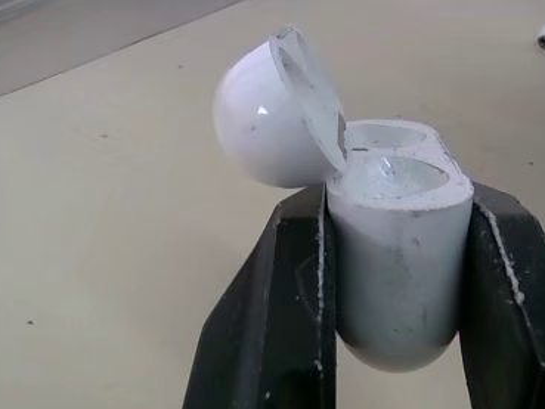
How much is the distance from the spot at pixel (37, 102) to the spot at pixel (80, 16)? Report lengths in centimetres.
Looks like 11.6 cm.

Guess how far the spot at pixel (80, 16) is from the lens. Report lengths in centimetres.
It's about 37.8 cm away.

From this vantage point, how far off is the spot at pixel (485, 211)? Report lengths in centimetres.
It's roughly 7.5 cm from the lens.

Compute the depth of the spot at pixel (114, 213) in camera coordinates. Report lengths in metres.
0.214 m.

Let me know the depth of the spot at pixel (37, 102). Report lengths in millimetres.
287 mm or so.

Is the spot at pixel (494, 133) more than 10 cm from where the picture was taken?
Yes

